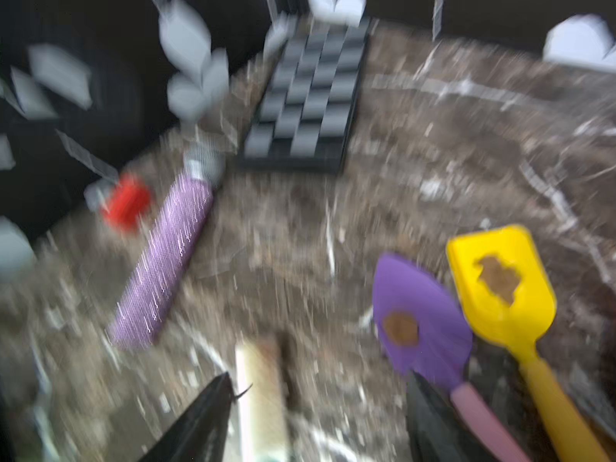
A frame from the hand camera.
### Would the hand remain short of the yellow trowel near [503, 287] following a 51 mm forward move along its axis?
yes

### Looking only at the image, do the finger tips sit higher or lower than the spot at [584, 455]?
higher

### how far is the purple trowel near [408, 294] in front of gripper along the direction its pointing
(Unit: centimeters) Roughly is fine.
12 cm

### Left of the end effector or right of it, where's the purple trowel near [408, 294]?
right

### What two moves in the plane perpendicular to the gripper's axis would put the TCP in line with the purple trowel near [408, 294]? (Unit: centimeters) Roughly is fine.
8 cm right, 6 cm down

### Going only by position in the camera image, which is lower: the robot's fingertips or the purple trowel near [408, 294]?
the robot's fingertips

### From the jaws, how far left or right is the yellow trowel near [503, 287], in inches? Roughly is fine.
6 in right

